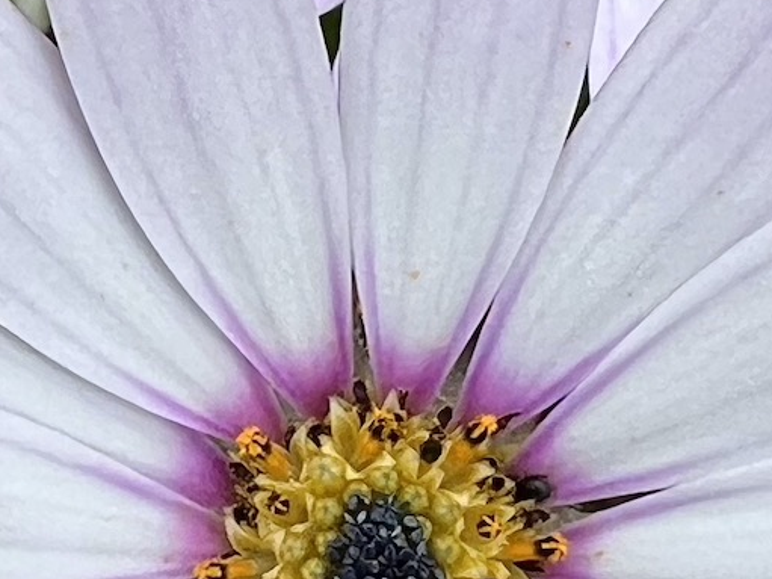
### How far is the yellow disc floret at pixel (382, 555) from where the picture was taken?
0.109 metres

